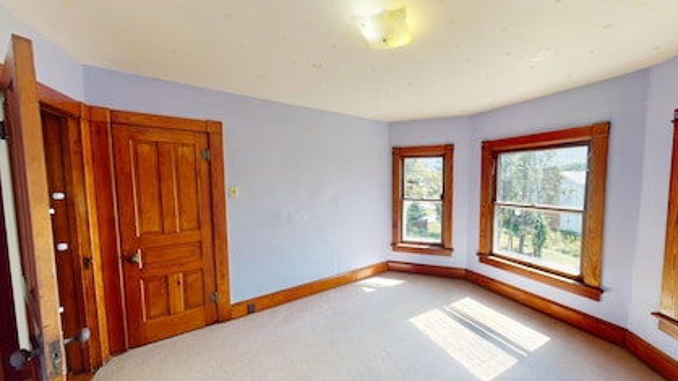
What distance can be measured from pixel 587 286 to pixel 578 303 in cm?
21

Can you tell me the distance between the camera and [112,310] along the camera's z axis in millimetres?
2733

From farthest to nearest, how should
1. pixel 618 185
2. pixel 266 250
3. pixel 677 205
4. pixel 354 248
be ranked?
1. pixel 354 248
2. pixel 266 250
3. pixel 618 185
4. pixel 677 205

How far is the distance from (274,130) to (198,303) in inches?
71.3

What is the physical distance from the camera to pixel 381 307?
10.3 ft

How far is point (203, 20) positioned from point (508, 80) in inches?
86.1

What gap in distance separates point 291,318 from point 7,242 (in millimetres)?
2043

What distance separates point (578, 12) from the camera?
129 cm

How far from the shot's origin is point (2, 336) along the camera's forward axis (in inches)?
63.9

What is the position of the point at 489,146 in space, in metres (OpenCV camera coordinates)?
(1.85, -0.52, 3.28)

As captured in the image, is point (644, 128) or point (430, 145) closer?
point (644, 128)

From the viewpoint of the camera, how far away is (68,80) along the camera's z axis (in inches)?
95.7

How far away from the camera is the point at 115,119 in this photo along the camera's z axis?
8.78ft

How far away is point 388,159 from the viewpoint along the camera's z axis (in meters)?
4.18

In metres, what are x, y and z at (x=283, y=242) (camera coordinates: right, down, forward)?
(-0.52, 0.58, 3.45)

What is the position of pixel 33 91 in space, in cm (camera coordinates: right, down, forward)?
(-88, -30, 111)

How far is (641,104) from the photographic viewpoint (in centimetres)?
188

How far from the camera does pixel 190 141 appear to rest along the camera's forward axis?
295 centimetres

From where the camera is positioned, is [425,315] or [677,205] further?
[425,315]

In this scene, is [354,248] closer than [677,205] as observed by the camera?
No

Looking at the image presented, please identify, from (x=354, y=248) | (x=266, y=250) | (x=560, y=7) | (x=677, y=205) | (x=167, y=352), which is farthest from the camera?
(x=354, y=248)

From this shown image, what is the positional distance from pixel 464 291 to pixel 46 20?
13.1ft

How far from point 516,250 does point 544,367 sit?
1.45 meters
